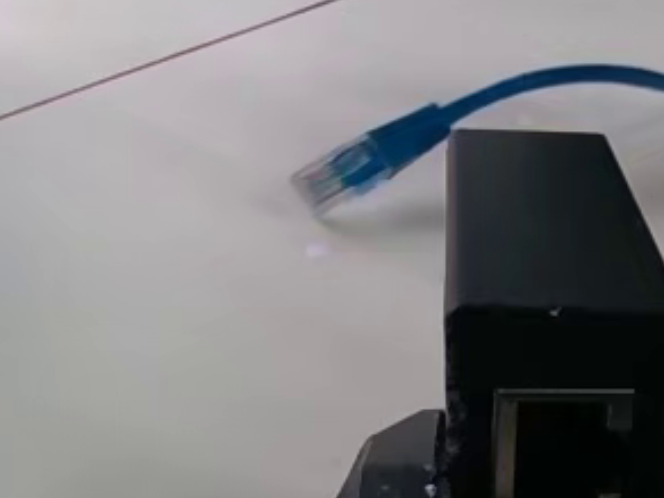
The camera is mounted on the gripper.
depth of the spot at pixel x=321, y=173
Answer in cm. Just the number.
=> 22.8
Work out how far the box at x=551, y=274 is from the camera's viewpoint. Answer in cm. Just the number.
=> 7.6
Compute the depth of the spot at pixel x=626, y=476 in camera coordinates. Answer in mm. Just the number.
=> 73
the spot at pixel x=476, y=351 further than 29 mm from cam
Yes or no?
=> yes
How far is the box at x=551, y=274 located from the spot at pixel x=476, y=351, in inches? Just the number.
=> 0.4
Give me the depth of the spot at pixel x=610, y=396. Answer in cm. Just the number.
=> 7.2
